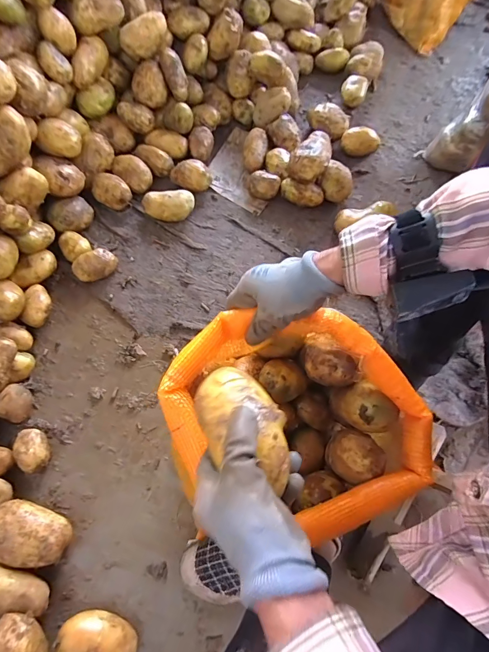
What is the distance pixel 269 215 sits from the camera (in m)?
0.799

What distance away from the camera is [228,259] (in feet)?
2.430

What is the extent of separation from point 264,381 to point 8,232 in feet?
1.717

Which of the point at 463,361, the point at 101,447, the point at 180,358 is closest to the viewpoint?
the point at 180,358

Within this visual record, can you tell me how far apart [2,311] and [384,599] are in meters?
0.762

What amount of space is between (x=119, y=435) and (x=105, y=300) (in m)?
0.270

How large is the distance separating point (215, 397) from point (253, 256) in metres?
0.476

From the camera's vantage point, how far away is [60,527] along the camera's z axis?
0.486m

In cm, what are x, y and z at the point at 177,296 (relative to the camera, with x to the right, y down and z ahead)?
(-13.6, -5.6, 70.3)

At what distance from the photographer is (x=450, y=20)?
3.304 feet

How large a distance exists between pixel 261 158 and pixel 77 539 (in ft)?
2.744

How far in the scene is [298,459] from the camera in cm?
31.2

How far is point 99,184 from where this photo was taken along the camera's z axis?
2.472ft

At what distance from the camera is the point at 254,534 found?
22.0 cm

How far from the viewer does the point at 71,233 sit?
2.313 feet

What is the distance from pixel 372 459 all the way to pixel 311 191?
0.572 m

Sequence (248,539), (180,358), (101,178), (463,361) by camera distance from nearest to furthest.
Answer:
(248,539) → (180,358) → (463,361) → (101,178)

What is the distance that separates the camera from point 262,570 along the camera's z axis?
0.206m

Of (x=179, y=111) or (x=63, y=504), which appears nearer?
(x=63, y=504)

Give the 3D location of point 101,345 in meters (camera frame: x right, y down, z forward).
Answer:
(-0.277, 0.041, 0.659)

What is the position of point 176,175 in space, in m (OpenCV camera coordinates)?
(-0.149, -0.323, 0.785)

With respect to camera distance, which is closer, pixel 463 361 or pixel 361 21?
pixel 463 361
